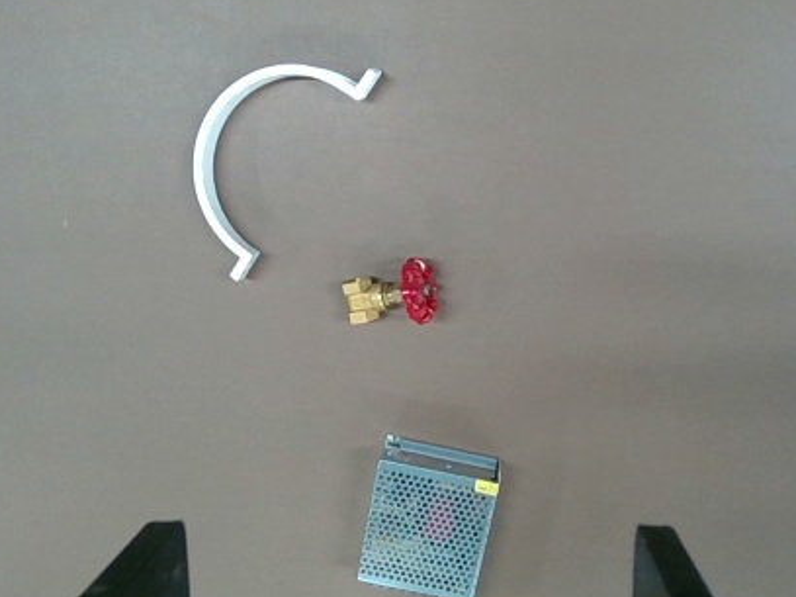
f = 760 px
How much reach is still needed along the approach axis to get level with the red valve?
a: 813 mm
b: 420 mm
b: 420 mm
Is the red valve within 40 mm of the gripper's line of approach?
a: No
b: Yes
b: Yes
